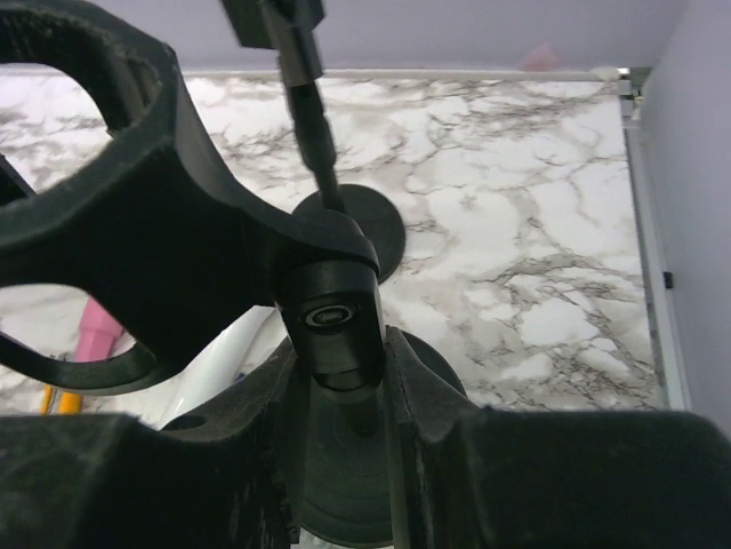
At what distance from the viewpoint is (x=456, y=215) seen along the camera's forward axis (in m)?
0.406

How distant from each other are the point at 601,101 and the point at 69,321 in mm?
553

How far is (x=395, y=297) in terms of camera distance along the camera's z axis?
37.7 centimetres

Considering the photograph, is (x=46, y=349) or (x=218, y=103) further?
(x=218, y=103)

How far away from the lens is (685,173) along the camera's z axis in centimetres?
38.2

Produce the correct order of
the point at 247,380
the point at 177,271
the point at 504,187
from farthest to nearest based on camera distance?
the point at 504,187 → the point at 247,380 → the point at 177,271

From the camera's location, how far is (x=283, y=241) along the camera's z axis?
8.3 cm

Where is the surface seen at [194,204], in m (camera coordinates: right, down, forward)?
(-0.026, -0.011, 0.066)

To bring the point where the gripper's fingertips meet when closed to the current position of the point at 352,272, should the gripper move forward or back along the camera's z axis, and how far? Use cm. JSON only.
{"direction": "back", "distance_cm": 5.4}

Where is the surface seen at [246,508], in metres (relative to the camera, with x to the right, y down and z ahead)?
(-0.017, 0.032, 0.062)

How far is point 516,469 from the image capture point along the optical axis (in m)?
0.030

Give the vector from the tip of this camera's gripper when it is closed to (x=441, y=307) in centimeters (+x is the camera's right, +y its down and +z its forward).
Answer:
(6.5, 0.5, 22.0)

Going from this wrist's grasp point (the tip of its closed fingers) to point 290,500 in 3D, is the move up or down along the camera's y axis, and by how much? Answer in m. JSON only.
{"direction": "down", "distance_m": 0.026}

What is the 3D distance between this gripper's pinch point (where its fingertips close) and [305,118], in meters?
0.165

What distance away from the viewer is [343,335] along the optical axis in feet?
0.341

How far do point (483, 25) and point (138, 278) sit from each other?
487 millimetres

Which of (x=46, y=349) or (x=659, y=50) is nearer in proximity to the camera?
(x=46, y=349)

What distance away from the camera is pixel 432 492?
52mm

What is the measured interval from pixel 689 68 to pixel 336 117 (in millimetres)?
331

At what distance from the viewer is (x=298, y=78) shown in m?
0.197

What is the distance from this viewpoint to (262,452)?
71 mm

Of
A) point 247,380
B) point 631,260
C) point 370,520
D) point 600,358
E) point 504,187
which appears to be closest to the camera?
point 247,380

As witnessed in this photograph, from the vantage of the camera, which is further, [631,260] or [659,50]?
[659,50]

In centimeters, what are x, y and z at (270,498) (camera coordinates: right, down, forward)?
(-1.7, 3.7, 7.5)

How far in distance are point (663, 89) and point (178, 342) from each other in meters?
0.519

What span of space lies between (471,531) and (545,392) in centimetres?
32.4

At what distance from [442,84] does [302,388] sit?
0.452 meters
